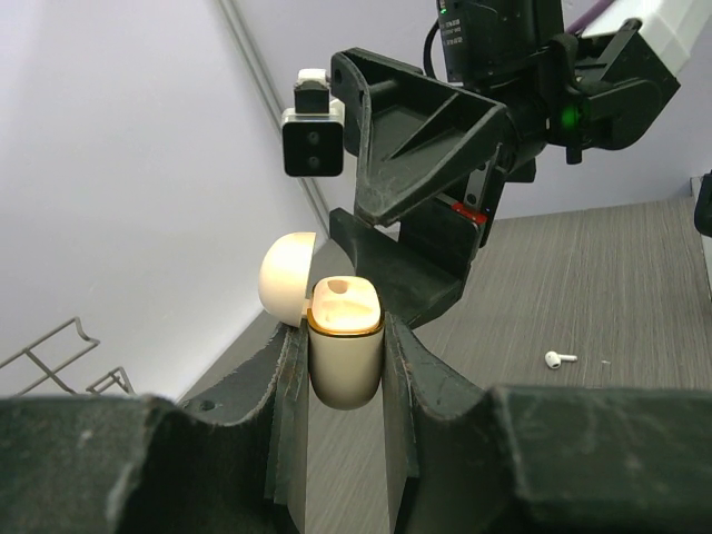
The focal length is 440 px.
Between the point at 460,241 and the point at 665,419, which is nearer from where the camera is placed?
the point at 665,419

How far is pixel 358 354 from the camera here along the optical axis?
4.85 inches

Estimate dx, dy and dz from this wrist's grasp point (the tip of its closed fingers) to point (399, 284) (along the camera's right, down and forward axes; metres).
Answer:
(0.027, -0.010, 0.091)

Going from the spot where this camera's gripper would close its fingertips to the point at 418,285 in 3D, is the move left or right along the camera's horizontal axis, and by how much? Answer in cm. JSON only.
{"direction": "right", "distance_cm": 3.7}

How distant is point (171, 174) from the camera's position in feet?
2.53

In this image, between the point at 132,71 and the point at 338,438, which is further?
the point at 132,71

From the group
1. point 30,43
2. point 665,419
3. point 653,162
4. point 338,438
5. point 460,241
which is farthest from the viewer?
point 653,162

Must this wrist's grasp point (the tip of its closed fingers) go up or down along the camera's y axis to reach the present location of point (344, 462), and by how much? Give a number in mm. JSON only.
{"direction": "down", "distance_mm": 195}

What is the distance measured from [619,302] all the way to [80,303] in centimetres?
73.9

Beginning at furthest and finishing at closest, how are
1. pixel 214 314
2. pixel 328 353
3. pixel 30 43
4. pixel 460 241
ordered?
pixel 214 314 > pixel 30 43 > pixel 460 241 > pixel 328 353

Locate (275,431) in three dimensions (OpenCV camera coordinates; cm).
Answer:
(-1.4, 2.7, 7.3)

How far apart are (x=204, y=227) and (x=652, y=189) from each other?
2.586 feet

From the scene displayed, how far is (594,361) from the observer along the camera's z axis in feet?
1.54

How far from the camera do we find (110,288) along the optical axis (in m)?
0.68

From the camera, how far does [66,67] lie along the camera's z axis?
63.8 cm

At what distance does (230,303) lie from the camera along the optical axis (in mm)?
860

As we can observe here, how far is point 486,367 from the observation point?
52.0cm

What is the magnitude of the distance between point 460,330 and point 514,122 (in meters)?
0.37

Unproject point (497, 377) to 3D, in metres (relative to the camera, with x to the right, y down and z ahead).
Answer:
(0.162, 0.124, 0.500)

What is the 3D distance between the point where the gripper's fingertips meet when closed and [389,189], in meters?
0.05

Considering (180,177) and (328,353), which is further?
(180,177)

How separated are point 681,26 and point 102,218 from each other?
0.73m

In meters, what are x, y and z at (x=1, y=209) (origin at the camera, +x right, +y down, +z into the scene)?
(-0.470, -0.079, 0.571)

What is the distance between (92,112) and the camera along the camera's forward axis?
2.186ft

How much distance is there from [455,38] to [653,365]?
38.0 centimetres

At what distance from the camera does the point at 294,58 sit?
0.88m

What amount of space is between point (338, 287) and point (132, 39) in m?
0.79
